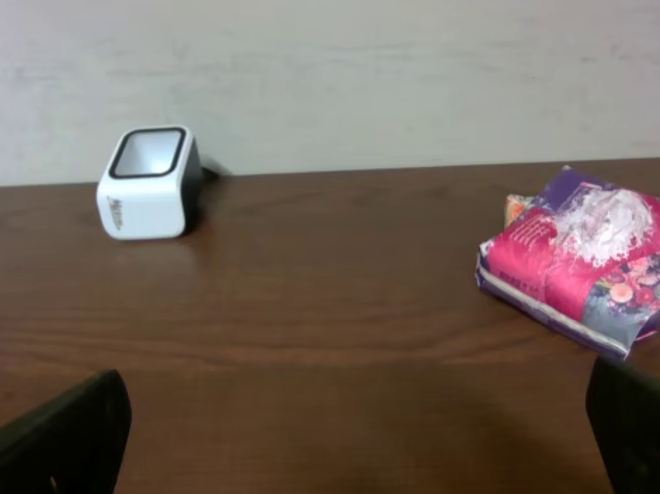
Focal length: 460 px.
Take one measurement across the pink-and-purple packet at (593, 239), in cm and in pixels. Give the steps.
Actual size ≈ 11.8 cm
Opposite edges: (554, 329), (617, 188)
Size in the image = √((617 − 554)² + (329 − 188)²) = 154 px
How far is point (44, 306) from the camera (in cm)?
39.6
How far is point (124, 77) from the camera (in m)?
0.55
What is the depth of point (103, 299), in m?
0.40
